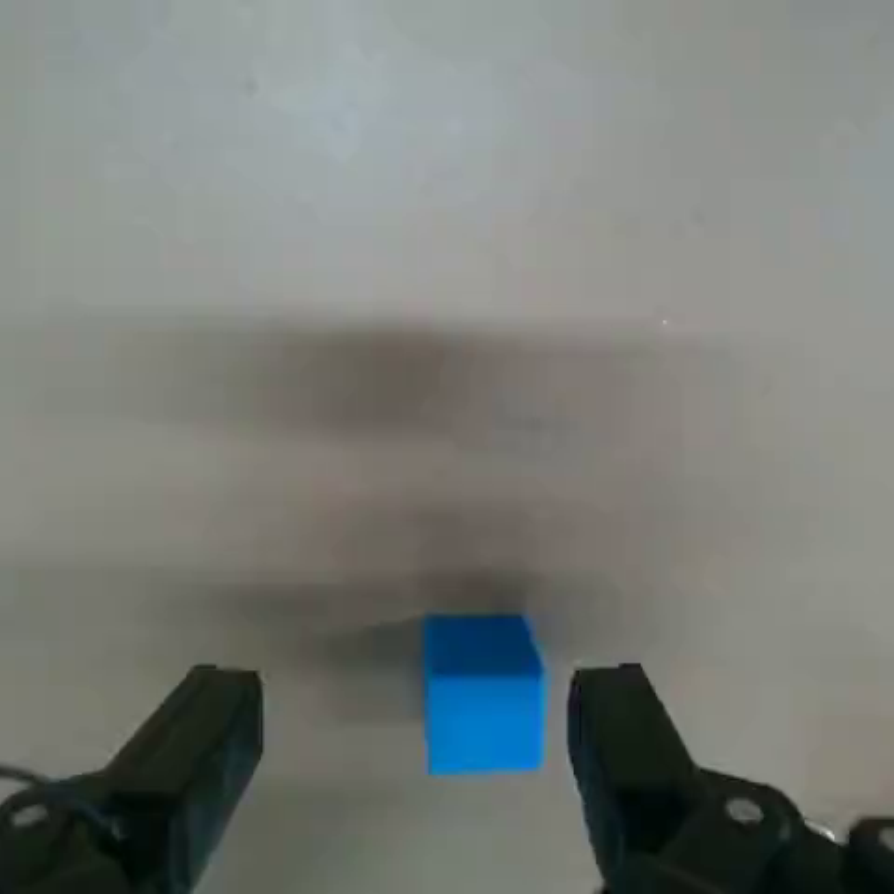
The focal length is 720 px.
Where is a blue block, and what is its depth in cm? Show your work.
Position in the image: (485, 695)
Edges: (481, 615), (487, 773)
Size in pixels = √((487 − 481)² + (773 − 615)²) = 158 px
Physical size ≈ 4.8 cm
Distance = focal length × physical size / size in pixels = 720 × 4.8 / 158 = 21.9 cm
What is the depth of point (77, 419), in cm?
20.8
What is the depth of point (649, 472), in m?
0.232
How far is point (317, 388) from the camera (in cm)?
21.3
